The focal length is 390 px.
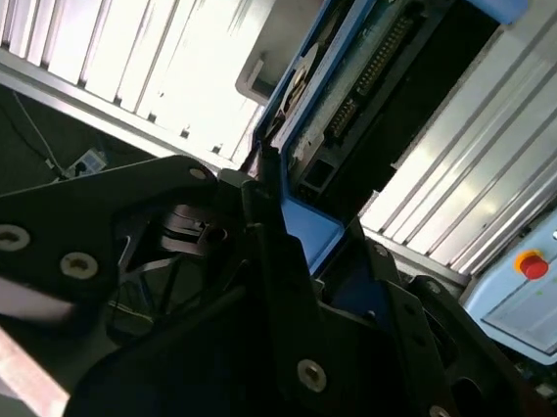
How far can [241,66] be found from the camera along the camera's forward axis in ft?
1.347

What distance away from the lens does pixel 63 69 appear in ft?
1.338

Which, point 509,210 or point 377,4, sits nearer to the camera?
point 377,4

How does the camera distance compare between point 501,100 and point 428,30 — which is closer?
point 428,30

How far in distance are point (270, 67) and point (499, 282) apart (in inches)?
15.81

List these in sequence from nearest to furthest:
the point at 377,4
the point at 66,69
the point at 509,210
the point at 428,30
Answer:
the point at 428,30, the point at 377,4, the point at 66,69, the point at 509,210

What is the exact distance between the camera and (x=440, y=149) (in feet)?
1.512

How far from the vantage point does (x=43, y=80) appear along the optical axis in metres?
0.411

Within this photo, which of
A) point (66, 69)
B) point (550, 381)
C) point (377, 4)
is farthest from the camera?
point (550, 381)

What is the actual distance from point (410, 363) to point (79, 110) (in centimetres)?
45.0

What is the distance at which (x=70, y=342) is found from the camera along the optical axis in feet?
0.206

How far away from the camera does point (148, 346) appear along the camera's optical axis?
6.4 centimetres

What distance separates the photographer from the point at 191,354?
0.216 ft

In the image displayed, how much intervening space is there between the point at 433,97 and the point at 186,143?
0.375m

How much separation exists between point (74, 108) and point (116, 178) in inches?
15.61

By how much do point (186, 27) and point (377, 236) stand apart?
0.339 m

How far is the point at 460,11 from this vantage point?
3.92 inches

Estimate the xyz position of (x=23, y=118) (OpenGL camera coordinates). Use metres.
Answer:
(-0.836, 0.294, -1.257)

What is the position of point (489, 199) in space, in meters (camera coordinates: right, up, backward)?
(0.270, 0.012, -0.495)

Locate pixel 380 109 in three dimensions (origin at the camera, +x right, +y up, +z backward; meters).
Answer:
(0.030, 0.029, -0.113)

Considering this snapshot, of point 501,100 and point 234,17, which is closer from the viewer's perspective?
point 234,17

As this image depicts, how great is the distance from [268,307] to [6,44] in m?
0.470

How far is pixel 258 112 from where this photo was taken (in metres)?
0.437
